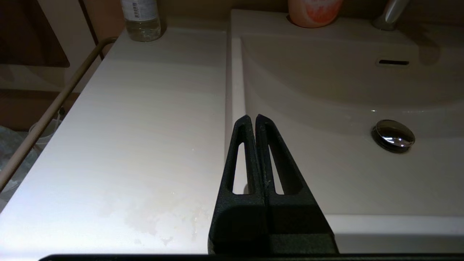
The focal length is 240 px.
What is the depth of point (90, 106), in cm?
33.8
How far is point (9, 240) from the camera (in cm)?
21.4
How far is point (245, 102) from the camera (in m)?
0.28
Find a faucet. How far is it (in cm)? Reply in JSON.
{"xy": [384, 23], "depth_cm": 45.4}
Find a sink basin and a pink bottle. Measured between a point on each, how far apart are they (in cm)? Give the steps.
Sink basin: pixel (334, 78), depth: about 45.4 cm
Pink bottle: pixel (313, 13), depth: about 41.6 cm
Gap in the image plane: about 12.0 cm
Depth gap = 45.4 - 41.6 = 3.8 cm
Straight-line distance = sqrt(gap in the image plane^2 + depth gap^2) = sqrt(12.0^2 + 3.8^2) = 12.6 cm
